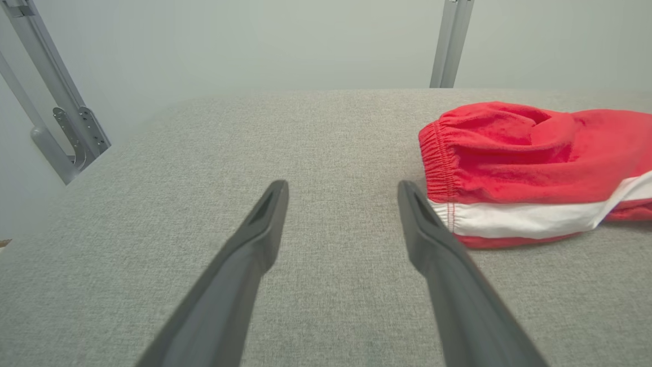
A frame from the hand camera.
camera range to the surface at (515, 17) - 644 millimeters
the shorts at (537, 166) depth (from camera) - 182 millimeters
depth at the surface at (448, 244) - 73 millimeters
relative depth the surface at (398, 23) wrt the surface at (247, 138) - 325 millimeters
closer to viewer the surface at (232, 166) vs the surface at (327, 85) - The surface at (232, 166)
